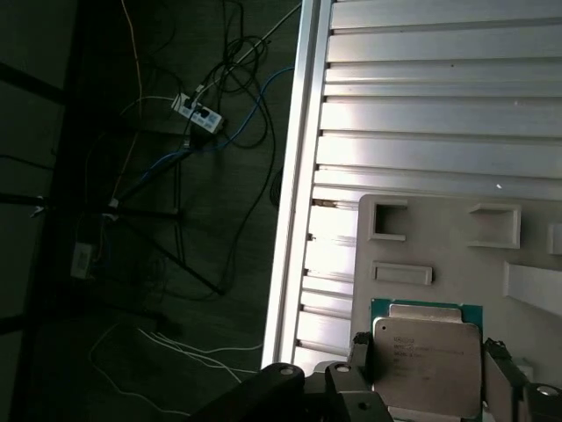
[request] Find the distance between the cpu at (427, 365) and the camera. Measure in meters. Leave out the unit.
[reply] 0.157
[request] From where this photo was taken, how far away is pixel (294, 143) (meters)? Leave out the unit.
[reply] 0.376
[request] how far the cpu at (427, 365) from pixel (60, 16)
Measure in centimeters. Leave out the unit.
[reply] 166.9
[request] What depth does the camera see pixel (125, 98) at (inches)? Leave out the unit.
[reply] 51.8
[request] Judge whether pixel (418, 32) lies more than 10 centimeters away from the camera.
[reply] Yes.
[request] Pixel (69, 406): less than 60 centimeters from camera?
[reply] No.
